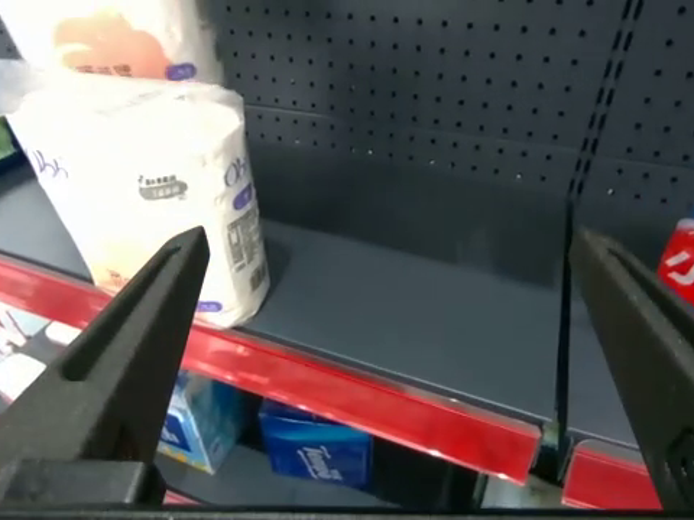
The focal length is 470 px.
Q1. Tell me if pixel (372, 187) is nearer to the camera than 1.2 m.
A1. yes

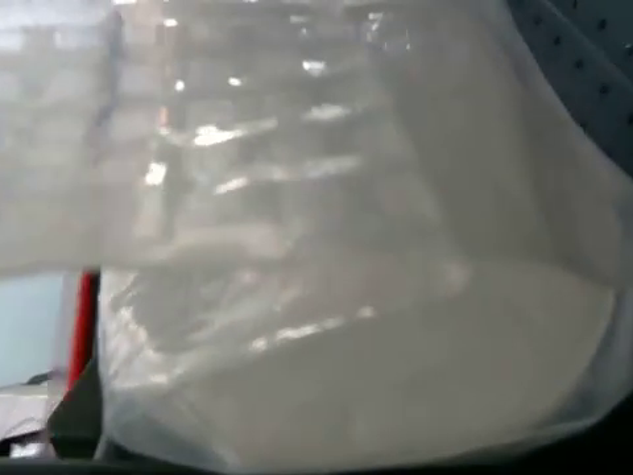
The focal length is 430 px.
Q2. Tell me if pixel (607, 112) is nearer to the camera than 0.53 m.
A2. yes

